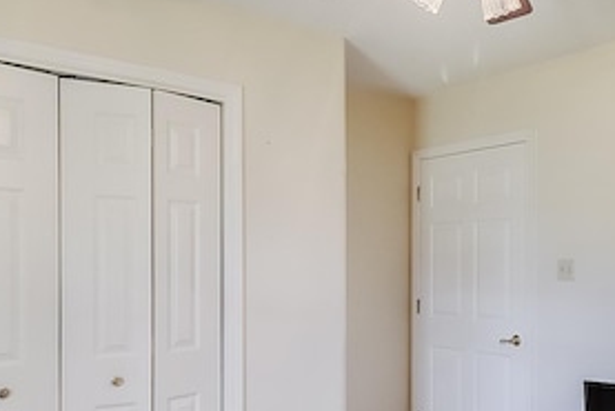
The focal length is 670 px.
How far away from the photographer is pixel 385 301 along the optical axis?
164 inches

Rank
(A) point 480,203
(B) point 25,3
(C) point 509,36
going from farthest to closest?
(A) point 480,203 → (C) point 509,36 → (B) point 25,3

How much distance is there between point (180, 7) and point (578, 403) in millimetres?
2514

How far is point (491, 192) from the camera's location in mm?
3666

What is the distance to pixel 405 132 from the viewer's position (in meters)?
4.29

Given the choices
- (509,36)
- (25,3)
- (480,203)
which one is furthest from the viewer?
(480,203)

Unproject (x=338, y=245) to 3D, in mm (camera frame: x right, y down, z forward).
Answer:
(160, 195, 3221)

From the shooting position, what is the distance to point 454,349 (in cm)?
385

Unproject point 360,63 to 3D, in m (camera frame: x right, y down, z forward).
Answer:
(0.31, -0.74, 3.66)

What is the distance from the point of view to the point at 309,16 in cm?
309

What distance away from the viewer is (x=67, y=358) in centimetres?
259

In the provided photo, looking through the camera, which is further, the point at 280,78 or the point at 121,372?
the point at 280,78

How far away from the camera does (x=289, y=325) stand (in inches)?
120

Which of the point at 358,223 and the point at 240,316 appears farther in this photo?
the point at 358,223

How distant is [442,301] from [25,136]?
2340 mm

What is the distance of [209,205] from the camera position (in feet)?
9.59

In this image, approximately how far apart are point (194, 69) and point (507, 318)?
1.98 metres

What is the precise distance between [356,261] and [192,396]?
154 centimetres

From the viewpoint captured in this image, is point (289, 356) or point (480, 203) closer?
point (289, 356)

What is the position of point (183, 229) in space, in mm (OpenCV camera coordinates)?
(-465, 110, 2847)

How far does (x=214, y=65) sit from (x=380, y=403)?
2.25m

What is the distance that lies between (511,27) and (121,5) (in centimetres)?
160

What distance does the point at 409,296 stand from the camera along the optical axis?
13.9ft
